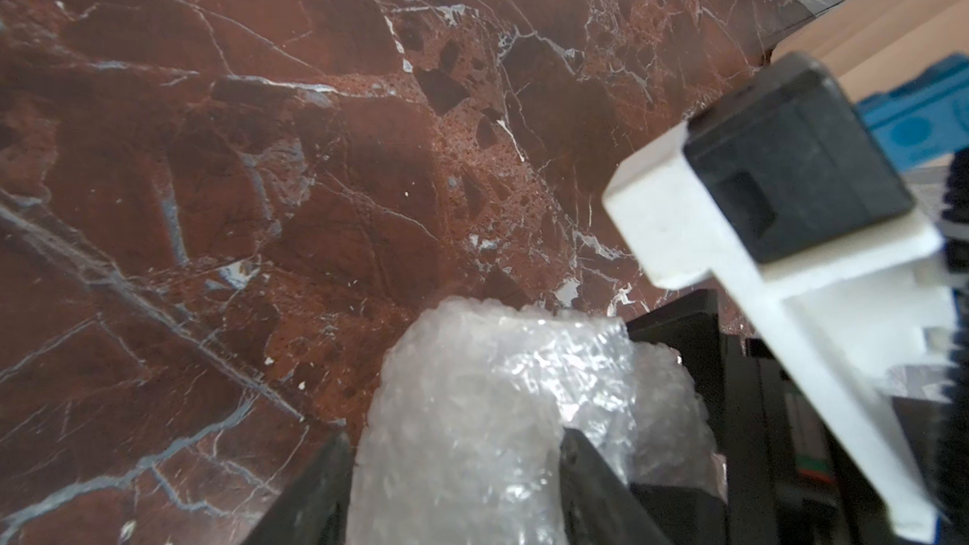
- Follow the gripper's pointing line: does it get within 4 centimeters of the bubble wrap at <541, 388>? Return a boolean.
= True
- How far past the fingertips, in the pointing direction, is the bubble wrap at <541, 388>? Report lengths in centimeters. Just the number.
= 1.8
